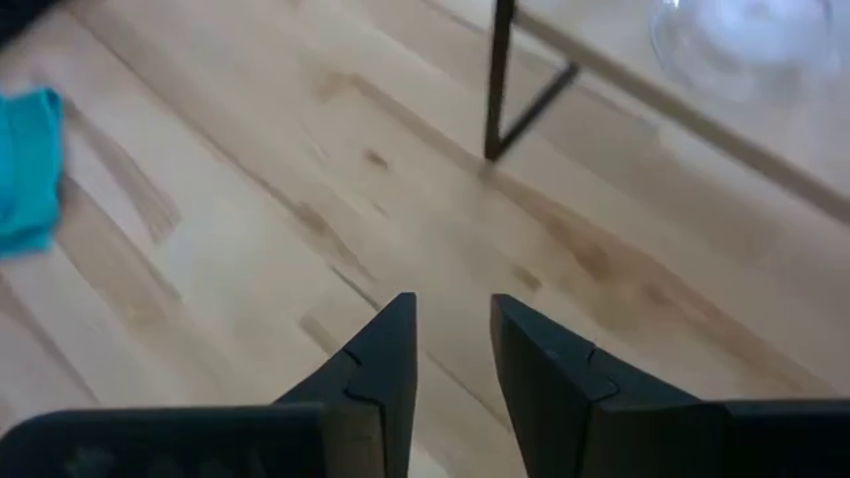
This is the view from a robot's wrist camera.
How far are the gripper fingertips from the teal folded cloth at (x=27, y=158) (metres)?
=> 0.428 metres.
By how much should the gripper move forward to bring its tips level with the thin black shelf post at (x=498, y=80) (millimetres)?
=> 150 millimetres.
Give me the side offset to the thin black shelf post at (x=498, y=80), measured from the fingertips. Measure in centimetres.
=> Right by 2.9 centimetres.
